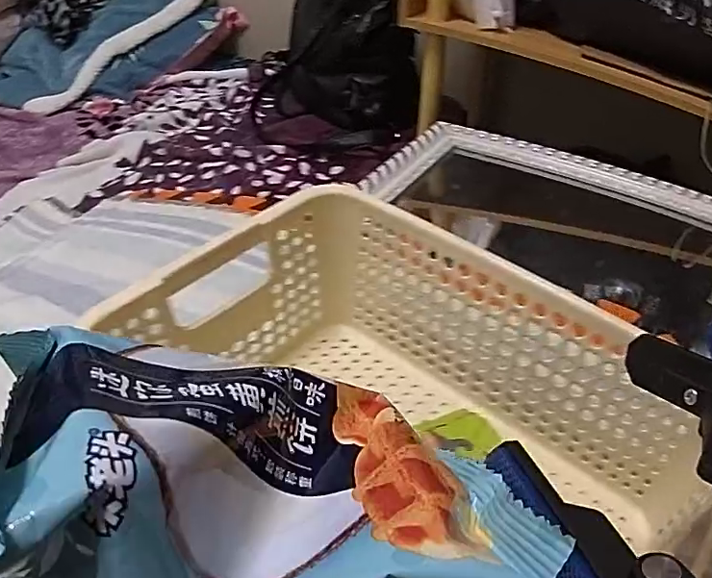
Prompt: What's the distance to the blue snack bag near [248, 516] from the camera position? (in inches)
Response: 3.5

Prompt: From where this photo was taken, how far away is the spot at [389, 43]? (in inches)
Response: 32.4

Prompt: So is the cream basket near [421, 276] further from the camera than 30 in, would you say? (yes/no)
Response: No.

